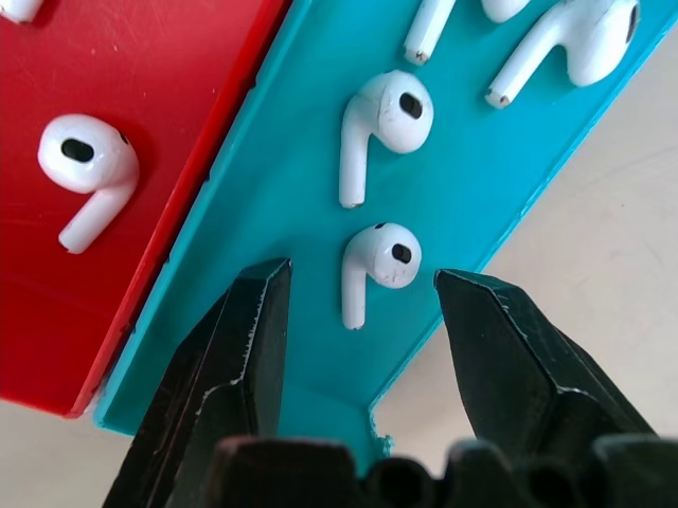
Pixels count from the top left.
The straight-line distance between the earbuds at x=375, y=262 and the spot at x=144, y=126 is 6 cm.
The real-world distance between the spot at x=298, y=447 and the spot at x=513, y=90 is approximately 9 cm.
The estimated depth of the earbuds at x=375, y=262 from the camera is 10 cm.
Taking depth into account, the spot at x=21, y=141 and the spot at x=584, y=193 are 13 cm apart.
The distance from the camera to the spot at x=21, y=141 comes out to 9 cm.
